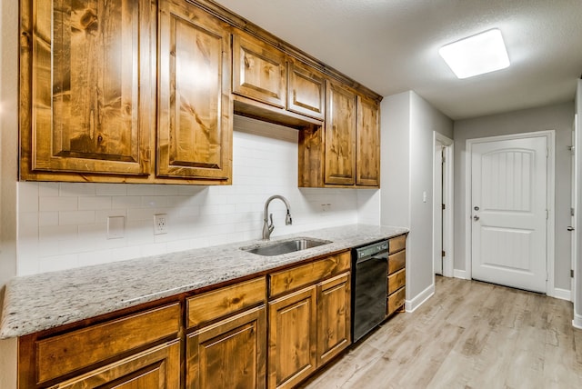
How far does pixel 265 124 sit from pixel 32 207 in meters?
1.61

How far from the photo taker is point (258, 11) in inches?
67.5

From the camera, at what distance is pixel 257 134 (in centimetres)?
234

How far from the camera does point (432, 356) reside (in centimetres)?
226

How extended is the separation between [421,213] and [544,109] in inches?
83.4

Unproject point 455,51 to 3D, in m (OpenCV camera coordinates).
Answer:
(1.25, -1.09, 2.14)

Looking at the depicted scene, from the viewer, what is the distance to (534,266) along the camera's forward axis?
3.63 metres

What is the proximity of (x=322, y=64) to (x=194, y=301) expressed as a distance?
209 centimetres

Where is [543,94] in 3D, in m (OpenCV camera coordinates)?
(2.76, -1.10, 3.07)

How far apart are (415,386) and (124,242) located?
6.92ft

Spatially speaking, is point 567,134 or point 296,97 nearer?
point 296,97

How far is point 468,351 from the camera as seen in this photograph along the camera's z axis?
2.34 m

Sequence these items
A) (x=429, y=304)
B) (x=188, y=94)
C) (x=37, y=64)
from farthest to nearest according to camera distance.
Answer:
(x=429, y=304) > (x=188, y=94) > (x=37, y=64)

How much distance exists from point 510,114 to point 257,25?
3.71 m

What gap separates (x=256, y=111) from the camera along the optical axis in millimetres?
2076

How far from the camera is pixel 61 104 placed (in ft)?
3.78

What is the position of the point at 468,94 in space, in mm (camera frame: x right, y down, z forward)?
(1960, -1108, 3094)

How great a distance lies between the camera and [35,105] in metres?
1.09

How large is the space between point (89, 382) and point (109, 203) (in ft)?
2.92

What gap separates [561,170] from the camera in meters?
3.44

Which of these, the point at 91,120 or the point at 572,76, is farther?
the point at 572,76

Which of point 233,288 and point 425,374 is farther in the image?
point 425,374

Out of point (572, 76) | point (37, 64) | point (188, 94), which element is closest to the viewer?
point (37, 64)
